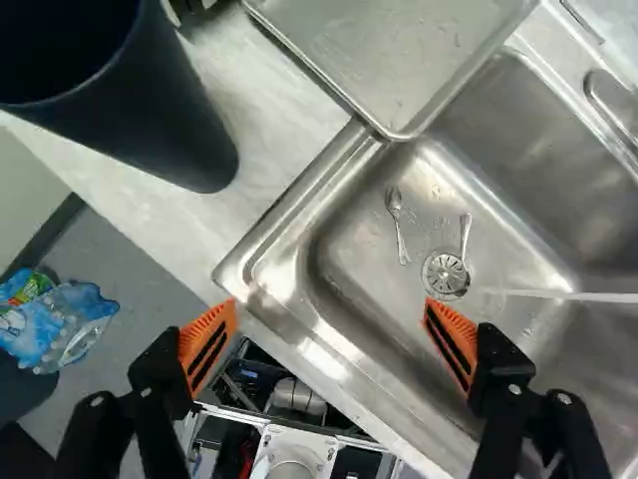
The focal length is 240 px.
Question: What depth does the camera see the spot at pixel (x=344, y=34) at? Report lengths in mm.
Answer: about 242 mm

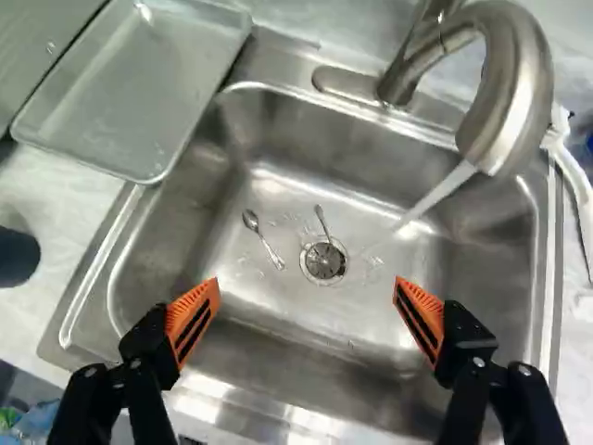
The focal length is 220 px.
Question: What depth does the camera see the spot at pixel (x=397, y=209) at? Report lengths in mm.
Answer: about 478 mm

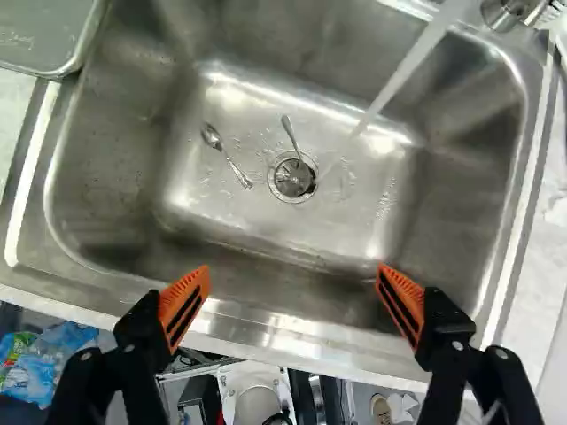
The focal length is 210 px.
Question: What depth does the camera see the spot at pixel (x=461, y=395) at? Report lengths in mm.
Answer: about 81 mm

